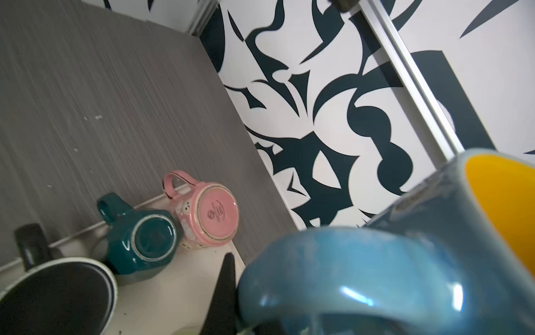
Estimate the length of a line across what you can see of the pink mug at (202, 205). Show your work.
Real size ≈ 9.2 cm
Edge pixels: (196, 180), (212, 246)
Size in the image = √((212 - 196)² + (246 - 180)²) = 68 px
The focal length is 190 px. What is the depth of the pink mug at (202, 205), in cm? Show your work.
Depth = focal length · real size / size in the image = 190 · 9.2 / 68 = 25.7 cm
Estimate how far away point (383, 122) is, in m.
0.45
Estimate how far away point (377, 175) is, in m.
0.49
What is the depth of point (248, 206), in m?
0.49
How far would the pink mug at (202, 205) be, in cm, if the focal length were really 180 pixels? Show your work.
Depth = focal length · real size / size in the image = 180 · 9.2 / 68 = 24.4 cm
